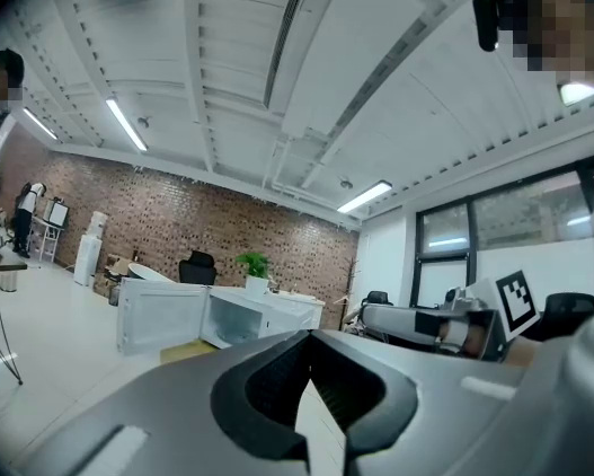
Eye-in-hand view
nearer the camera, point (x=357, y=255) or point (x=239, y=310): point (x=239, y=310)
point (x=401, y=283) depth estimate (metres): 2.3
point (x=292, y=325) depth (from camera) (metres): 0.5
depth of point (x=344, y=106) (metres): 1.3
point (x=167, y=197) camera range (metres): 2.8
